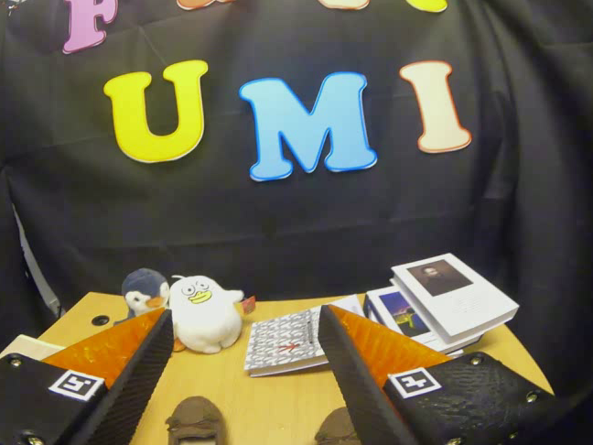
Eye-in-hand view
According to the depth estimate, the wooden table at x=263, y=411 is 0.444 meters from the camera.
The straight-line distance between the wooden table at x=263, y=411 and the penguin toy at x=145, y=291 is 0.359 meters.
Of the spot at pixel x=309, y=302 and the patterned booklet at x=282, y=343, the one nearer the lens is the patterned booklet at x=282, y=343.
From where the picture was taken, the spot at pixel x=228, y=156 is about 0.788 meters away.
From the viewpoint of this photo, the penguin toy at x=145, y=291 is 0.540 meters away.
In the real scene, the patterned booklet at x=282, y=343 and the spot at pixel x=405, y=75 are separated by 0.839 meters, point to point.
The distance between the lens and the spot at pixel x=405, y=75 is 0.718 meters.
